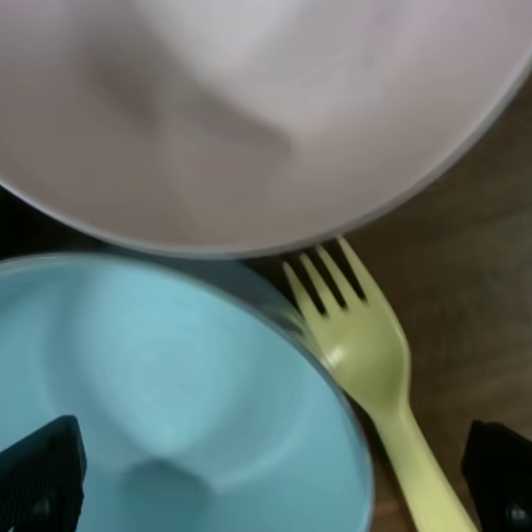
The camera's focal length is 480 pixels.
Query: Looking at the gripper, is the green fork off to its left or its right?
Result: right
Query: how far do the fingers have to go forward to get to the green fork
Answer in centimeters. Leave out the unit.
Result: 5.2
